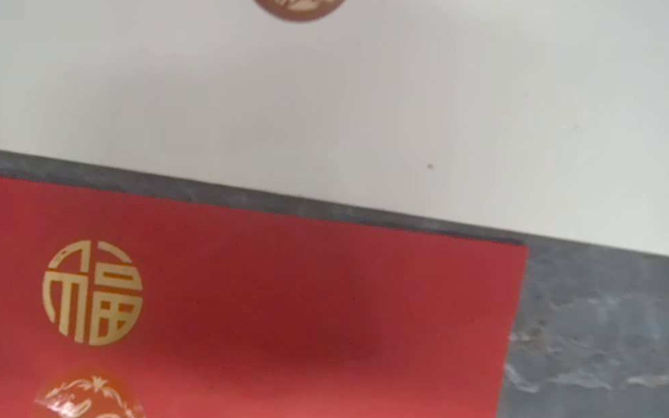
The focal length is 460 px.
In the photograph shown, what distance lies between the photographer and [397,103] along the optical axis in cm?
11.9

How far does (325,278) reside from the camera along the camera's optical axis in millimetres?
119

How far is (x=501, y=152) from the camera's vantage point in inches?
5.01

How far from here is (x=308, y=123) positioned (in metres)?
0.114

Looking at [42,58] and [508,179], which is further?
[508,179]

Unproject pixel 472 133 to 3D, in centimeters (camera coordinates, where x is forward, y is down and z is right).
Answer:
(12.5, -1.7, 3.2)

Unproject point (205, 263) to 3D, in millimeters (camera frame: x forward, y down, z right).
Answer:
(111, 13, -33)

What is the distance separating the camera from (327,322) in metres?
0.120

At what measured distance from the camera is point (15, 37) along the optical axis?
94 millimetres

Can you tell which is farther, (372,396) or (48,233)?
(372,396)

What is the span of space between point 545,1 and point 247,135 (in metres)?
0.079

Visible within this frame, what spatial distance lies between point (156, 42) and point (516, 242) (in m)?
0.102

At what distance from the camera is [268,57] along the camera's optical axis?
0.363 feet

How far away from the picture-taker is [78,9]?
98mm

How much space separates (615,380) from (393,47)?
0.102 m

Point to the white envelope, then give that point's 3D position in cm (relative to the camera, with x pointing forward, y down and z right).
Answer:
(285, 83), at (11.2, -2.9, -1.3)

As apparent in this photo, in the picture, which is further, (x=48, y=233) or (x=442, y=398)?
(x=442, y=398)
